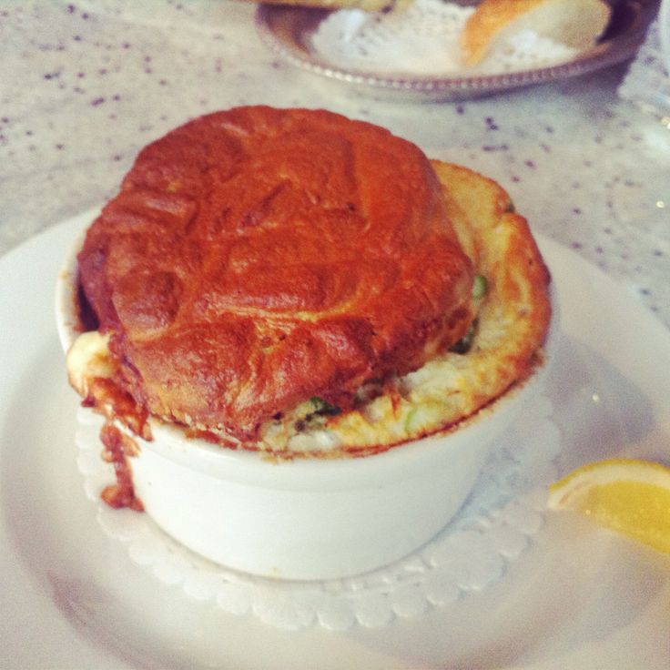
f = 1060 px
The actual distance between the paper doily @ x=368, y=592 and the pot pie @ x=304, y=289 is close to 8 cm.
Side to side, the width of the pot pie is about 11 cm.
